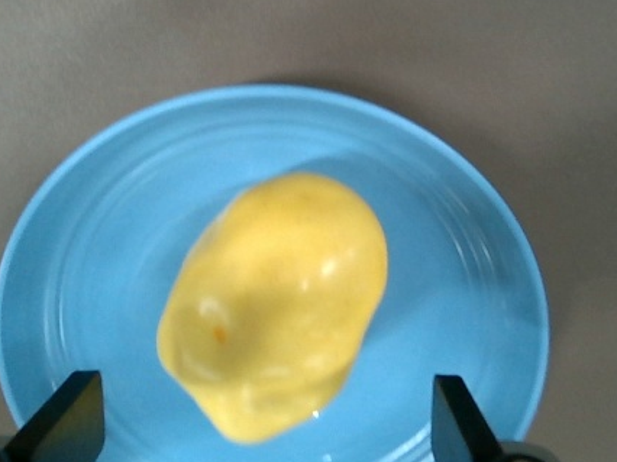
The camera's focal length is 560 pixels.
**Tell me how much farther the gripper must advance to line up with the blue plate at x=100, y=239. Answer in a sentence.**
Measured along the approach axis, the fingertips are short of the blue plate at x=100, y=239 by 0.045 meters.

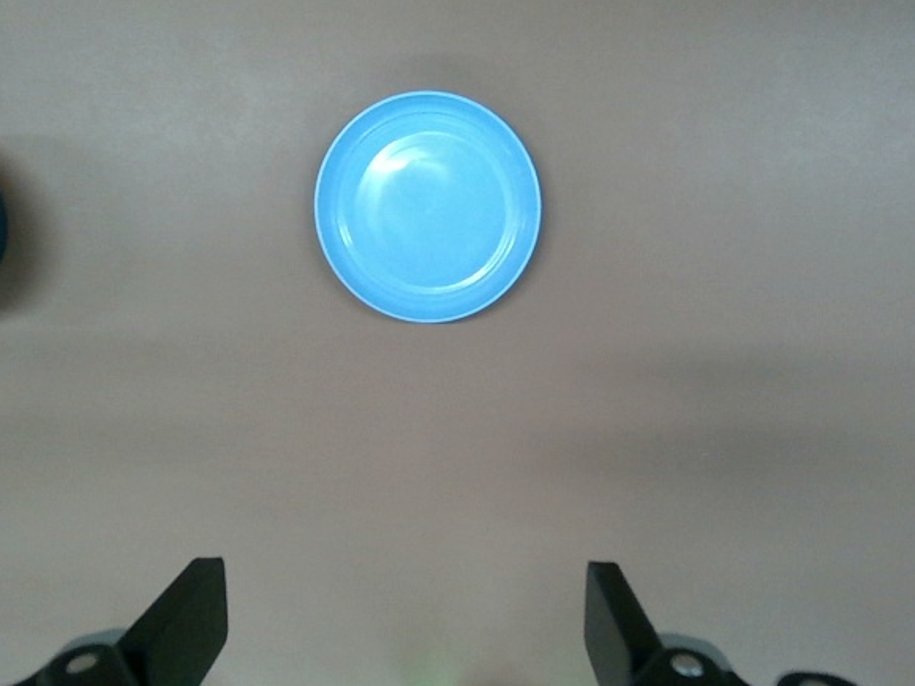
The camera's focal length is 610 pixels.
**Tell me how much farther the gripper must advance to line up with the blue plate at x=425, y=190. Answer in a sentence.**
Measured along the approach axis, the fingertips are short of the blue plate at x=425, y=190 by 0.403 meters.

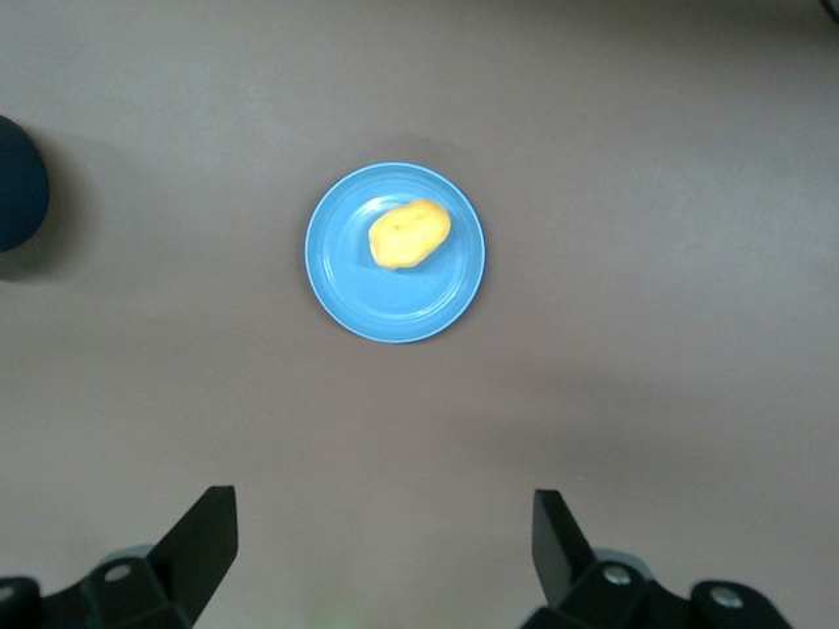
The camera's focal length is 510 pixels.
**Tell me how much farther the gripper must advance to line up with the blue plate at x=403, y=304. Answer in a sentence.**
Measured along the approach axis, the fingertips are short of the blue plate at x=403, y=304 by 0.428 meters.

